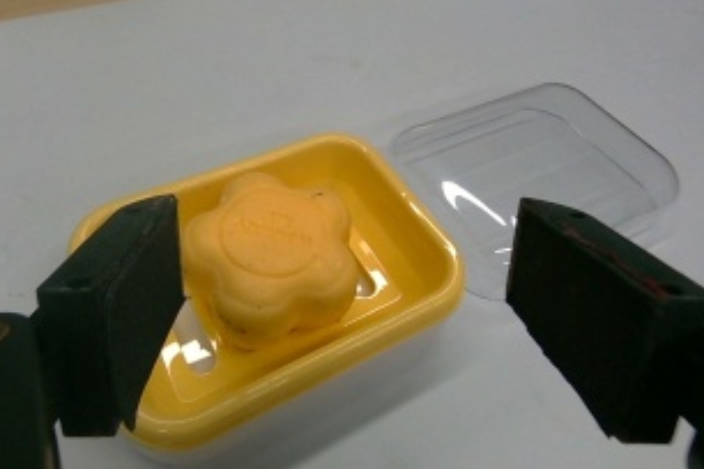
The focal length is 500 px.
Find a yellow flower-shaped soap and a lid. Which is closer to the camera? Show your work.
Yellow flower-shaped soap: at (265, 244), depth ≈ 16.8 cm
Lid: at (534, 145), depth ≈ 27.9 cm
Compare the depths: 16.8 < 27.9
Answer: yellow flower-shaped soap
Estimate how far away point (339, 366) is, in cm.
15.9
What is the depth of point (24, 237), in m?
0.217
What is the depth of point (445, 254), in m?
0.185
